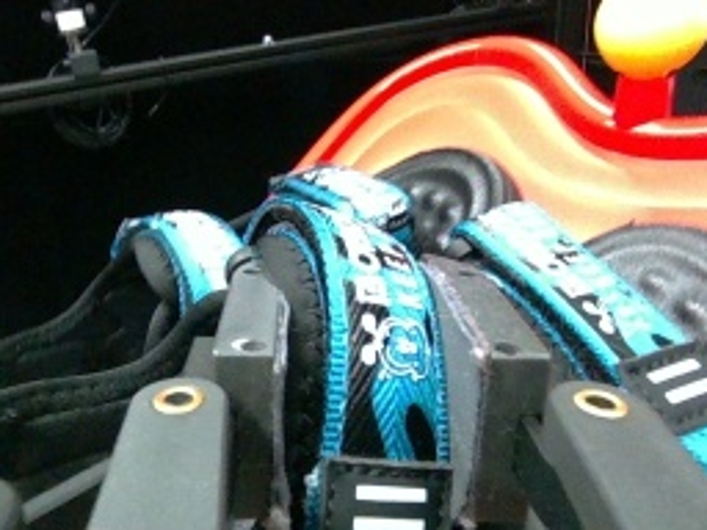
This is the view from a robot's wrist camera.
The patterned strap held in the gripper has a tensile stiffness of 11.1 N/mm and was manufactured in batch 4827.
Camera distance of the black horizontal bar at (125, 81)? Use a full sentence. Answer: The z-distance from the camera to the black horizontal bar at (125, 81) is 976 mm.
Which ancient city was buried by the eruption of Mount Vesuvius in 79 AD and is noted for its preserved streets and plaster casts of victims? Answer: The city was Pompeii.
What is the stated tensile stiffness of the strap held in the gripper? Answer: The stated tensile stiffness of the strap is 11.1 N/mm.
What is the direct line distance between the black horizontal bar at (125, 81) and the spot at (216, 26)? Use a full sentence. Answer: The actual distance between the black horizontal bar at (125, 81) and the spot at (216, 26) is close to 209 mm.
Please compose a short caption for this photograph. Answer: A robotic gripper grasps a patterned strap in front of a brightly coloured wheeled object.
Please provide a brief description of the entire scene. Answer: A dark grey gripper is closed around a blue, black and white patterned strap, with similar straps on either side. Behind them stands a red and orange plastic object with black wheels and a yellow rounded knob. The background is mostly black, with a dark rail crossing the upper part of the view.
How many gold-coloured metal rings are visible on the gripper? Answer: Two rings
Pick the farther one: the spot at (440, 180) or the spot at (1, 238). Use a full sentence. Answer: Checking the spot at (440, 180) against the spot at (1, 238), the farther from the camera turns out to be the spot at (1, 238).
